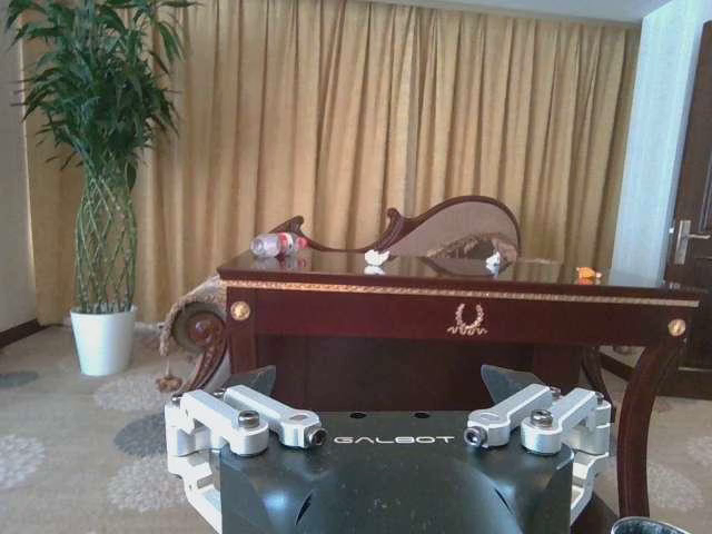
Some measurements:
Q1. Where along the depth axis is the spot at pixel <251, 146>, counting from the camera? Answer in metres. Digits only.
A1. 2.98

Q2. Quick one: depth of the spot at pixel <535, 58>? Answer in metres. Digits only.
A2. 3.13

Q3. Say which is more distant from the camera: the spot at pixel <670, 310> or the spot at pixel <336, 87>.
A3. spot at pixel <336, 87>

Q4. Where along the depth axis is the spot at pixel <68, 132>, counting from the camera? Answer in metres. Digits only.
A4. 2.18

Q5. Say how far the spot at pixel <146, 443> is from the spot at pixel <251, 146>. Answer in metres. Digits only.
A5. 1.99

